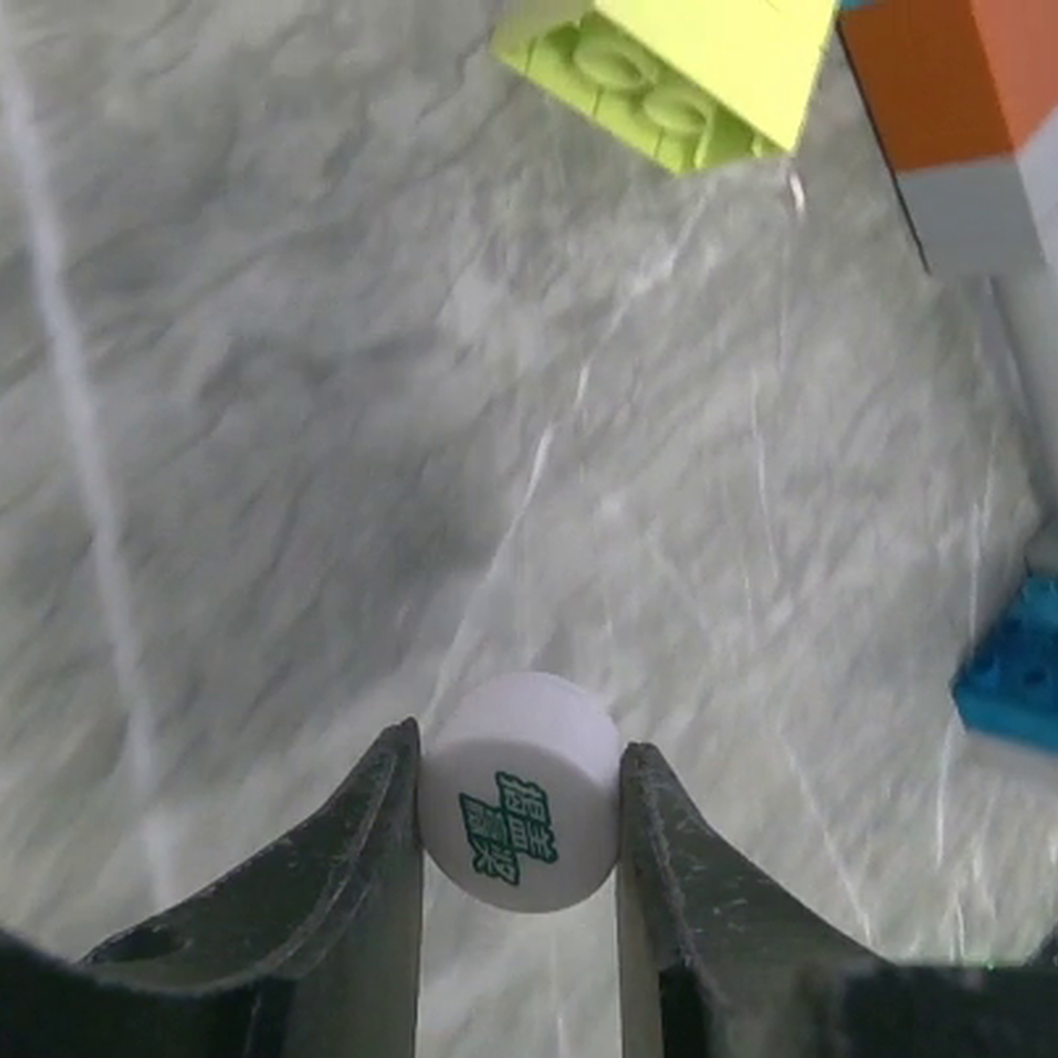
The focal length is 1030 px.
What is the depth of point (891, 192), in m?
0.243
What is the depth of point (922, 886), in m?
0.314
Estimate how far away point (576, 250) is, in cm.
19.6
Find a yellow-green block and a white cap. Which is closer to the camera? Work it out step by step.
Yellow-green block: at (699, 85), depth: about 16.8 cm
White cap: at (518, 788), depth: about 13.0 cm
Depths: 13.0 < 16.8
Answer: white cap
